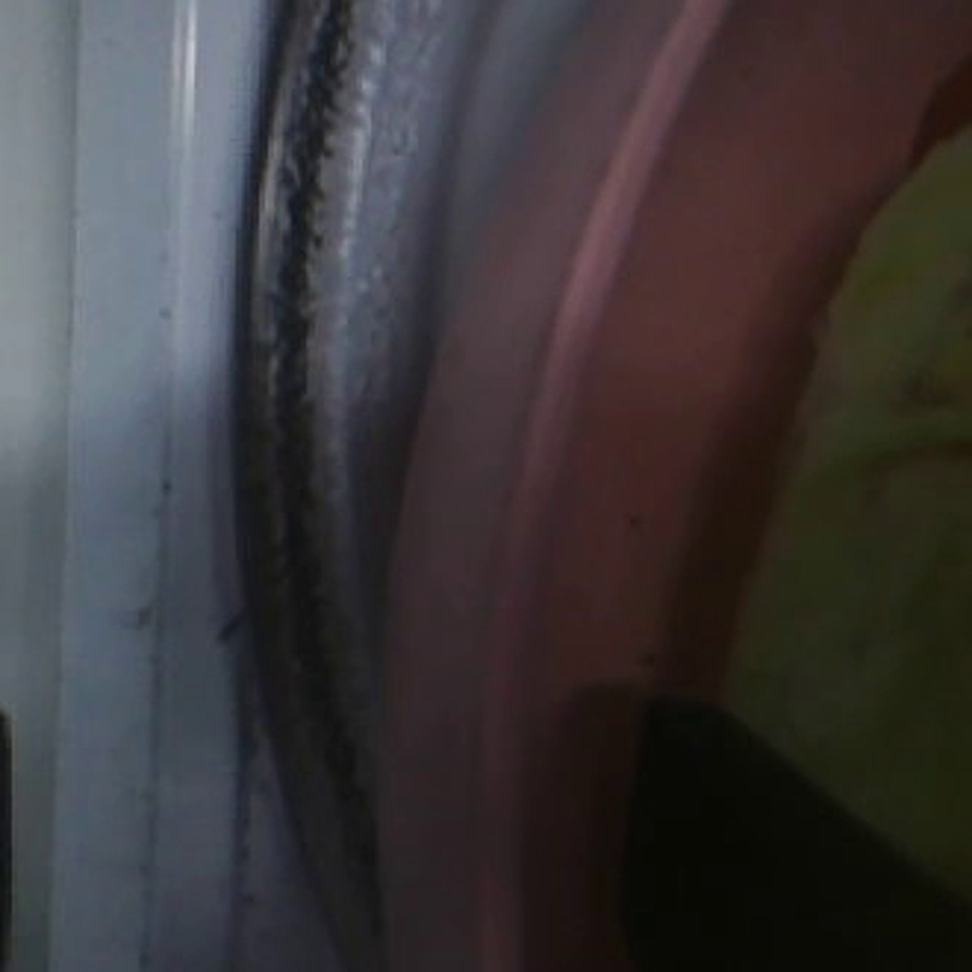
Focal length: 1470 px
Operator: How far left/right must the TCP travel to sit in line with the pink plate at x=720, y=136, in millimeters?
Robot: Right 39 mm.
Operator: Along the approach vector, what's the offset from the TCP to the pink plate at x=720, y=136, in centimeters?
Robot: Approximately 4.1 cm.
